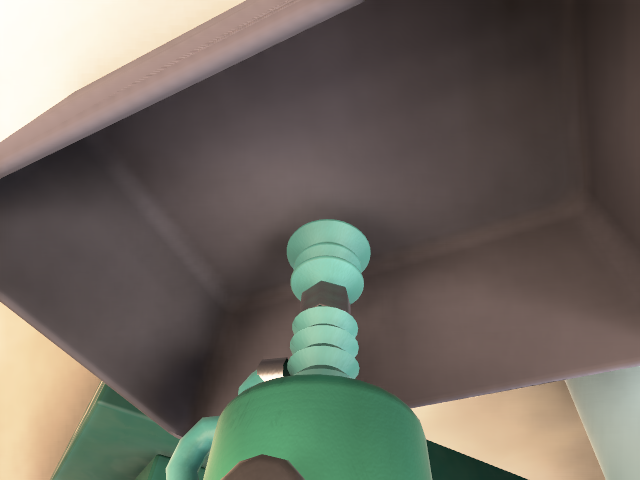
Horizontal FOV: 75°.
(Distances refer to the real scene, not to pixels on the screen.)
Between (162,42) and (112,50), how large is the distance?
0.044 feet

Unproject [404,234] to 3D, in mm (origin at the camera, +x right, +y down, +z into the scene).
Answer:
(27, -2, 134)

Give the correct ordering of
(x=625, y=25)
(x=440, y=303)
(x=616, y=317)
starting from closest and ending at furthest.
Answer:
(x=625, y=25)
(x=616, y=317)
(x=440, y=303)

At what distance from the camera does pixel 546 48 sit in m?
0.098

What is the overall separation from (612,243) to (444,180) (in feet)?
0.149

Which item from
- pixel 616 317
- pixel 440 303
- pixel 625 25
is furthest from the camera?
pixel 440 303

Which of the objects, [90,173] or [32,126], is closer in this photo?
[32,126]

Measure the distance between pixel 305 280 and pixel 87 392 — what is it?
36.3 centimetres

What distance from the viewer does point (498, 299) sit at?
11.2cm

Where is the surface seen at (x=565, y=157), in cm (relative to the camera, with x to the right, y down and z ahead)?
(6.7, -2.3, 11.5)

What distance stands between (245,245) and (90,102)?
7.8cm

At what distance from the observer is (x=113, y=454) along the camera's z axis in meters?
0.226

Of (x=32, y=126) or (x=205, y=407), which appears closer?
(x=32, y=126)

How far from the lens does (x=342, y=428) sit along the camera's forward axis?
6.3 cm

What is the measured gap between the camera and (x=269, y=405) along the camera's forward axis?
0.067 metres

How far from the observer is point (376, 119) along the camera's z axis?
11.1cm

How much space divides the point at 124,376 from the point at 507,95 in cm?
11.9

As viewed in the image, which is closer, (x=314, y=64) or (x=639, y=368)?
(x=314, y=64)

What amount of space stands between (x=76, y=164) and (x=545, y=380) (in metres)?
0.126

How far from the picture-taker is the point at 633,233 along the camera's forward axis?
0.099 metres

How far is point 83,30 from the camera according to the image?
103 mm

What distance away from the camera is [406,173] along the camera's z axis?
0.120m

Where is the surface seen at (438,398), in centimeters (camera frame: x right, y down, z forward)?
(2.8, 3.8, 9.9)
